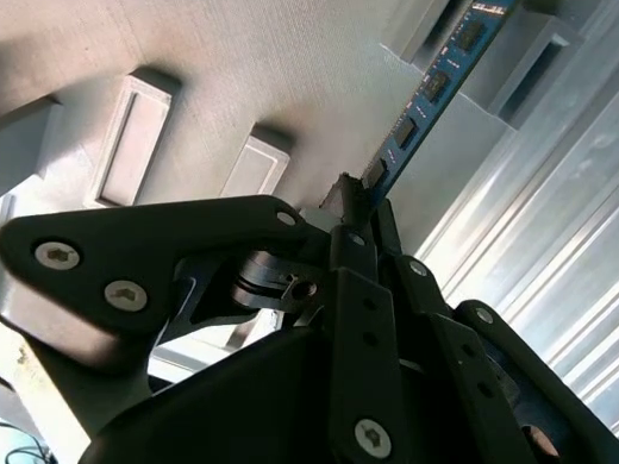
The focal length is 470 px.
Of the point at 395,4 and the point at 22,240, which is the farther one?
the point at 395,4

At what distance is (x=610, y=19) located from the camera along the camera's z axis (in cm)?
17.2

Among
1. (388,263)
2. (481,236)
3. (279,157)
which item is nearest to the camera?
(388,263)

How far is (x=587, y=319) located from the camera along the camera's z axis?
24.2 cm

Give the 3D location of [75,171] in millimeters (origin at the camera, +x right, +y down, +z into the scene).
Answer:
(-97, -25, 198)

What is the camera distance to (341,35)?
171mm

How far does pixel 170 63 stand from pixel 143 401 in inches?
5.60

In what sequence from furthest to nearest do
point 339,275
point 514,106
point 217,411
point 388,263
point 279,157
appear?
point 279,157
point 514,106
point 388,263
point 339,275
point 217,411

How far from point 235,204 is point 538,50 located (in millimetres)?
113

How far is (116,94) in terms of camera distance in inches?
7.16

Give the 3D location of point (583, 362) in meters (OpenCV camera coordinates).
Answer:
(0.155, 0.073, 0.257)

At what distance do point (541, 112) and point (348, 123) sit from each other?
79 millimetres

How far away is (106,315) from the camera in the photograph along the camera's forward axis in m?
0.071

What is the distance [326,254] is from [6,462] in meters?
1.720

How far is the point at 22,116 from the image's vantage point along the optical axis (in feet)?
0.542

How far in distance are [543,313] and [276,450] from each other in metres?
0.217

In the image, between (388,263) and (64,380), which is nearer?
(64,380)

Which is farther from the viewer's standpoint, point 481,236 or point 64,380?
point 481,236

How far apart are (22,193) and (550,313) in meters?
0.258

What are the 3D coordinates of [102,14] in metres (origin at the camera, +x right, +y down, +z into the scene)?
(-0.073, -0.076, 0.168)

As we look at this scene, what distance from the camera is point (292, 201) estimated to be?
0.204m

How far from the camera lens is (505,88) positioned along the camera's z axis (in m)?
0.157

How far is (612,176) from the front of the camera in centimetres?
20.3
